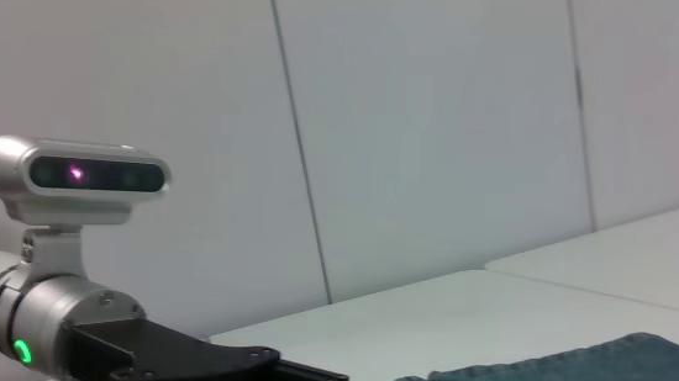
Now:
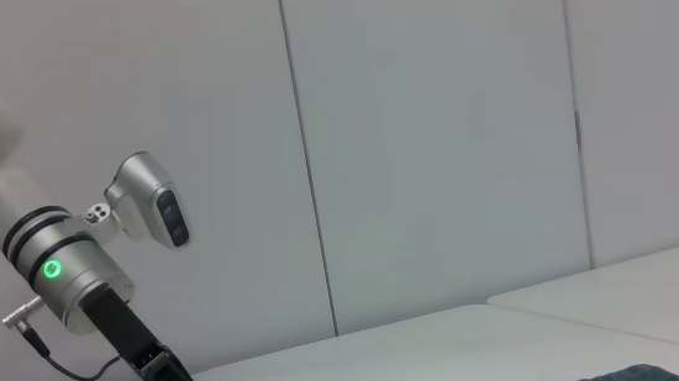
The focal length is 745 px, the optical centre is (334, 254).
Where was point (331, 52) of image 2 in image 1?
[320, 8]
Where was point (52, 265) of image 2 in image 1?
moved
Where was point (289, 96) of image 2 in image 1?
[277, 55]
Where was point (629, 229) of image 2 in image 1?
[631, 191]
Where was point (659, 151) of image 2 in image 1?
[664, 108]
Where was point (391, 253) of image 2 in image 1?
[386, 218]
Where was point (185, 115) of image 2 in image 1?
[168, 76]
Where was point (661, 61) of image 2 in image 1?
[666, 14]
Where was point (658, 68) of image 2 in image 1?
[664, 21]
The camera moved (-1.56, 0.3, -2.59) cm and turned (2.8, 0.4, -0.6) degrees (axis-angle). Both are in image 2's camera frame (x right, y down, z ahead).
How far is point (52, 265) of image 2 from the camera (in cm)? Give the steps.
Match in image 1: it moved, so can't triangulate
Depth by eye ≈ 50.2 cm
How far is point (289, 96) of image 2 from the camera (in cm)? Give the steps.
Match in image 1: (277, 55)
Lens distortion: small
With the camera's turn undone = (277, 55) rotated by (-2.8, -0.4, 0.6) degrees = (274, 93)
Parallax in x = 274 − 289 = -15 px
Pixels from centre = 274 − 334 = -60 px
Depth = (focal length × move right − pixels from centre × move ahead) ÷ parallax = (745 × (-1.56) − (-60) × (-2.59)) ÷ (-15) = (-1162.2 − 155.4) ÷ (-15) = -1317.6 ÷ (-15) = 87.8 cm
